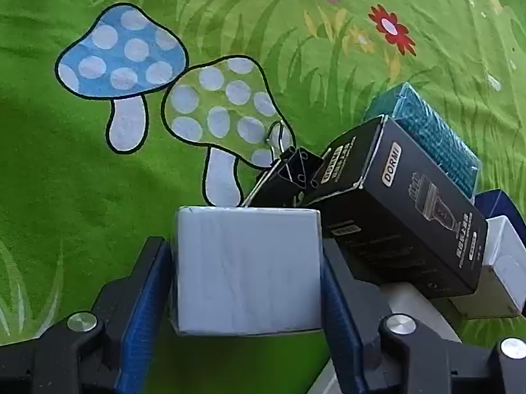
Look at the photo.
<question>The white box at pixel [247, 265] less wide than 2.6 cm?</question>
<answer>No.</answer>
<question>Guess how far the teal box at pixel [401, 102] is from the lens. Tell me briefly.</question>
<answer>It's 17.5 cm away.</answer>
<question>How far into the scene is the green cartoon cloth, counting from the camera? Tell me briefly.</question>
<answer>Depth: 14.3 cm.</answer>
